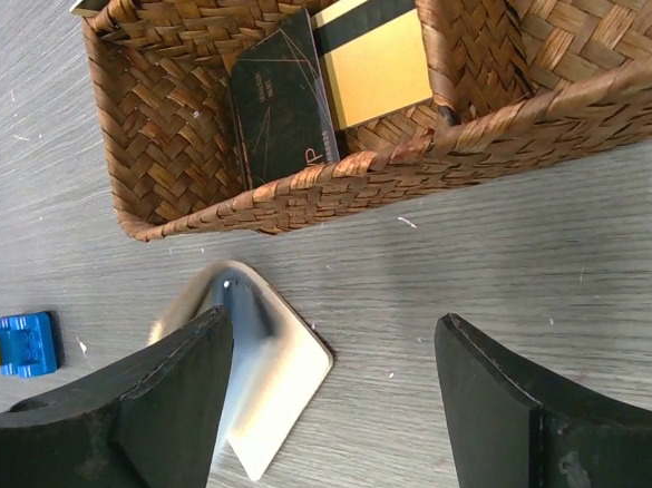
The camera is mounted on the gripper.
Q1. Fingertips to the brown woven divided basket near 597,86, what's the distance?
A1. 93 millimetres

